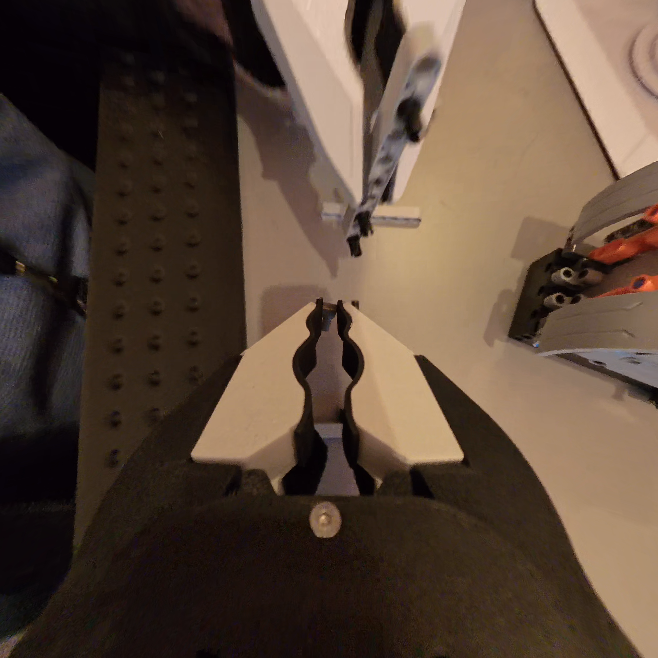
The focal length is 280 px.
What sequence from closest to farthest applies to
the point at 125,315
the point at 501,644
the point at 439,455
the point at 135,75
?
the point at 501,644 → the point at 439,455 → the point at 125,315 → the point at 135,75

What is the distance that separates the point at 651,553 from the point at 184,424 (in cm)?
26.2

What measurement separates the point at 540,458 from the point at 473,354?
73mm

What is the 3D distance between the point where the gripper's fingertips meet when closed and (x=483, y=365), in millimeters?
111

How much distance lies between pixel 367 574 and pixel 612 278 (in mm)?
183

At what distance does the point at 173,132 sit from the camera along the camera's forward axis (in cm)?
19.4

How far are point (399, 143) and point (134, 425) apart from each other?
0.623 feet

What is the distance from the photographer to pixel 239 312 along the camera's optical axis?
18.4cm

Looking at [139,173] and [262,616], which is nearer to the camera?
[262,616]

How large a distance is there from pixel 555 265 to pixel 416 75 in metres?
0.156

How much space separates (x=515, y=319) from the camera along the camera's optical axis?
0.180m

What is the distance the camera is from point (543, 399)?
6.91 inches

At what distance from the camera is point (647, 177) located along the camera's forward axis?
0.122 meters

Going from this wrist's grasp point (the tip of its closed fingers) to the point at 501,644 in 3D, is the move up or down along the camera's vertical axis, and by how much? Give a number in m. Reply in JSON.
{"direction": "down", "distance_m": 0.057}

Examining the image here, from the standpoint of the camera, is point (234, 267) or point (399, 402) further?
point (234, 267)

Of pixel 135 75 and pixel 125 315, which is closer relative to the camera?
pixel 125 315

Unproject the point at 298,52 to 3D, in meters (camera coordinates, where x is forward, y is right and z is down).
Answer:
(0.075, -0.008, -0.075)

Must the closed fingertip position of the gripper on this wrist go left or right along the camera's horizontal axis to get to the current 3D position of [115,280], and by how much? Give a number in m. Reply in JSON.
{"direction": "left", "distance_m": 0.136}

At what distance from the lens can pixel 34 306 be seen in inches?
6.68

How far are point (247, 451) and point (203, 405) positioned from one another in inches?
0.81

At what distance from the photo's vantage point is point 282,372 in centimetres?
8.7

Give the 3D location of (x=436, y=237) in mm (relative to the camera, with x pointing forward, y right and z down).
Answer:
(197, 77, -65)

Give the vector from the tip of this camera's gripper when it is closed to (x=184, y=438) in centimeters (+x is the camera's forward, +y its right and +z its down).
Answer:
(-8.5, -3.6, 4.2)

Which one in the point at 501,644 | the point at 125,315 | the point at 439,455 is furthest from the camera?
the point at 125,315

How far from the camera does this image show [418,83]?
0.062 meters

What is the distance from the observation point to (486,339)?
7.20 inches

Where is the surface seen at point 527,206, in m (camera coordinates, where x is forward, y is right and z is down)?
(0.198, 0.142, -0.088)
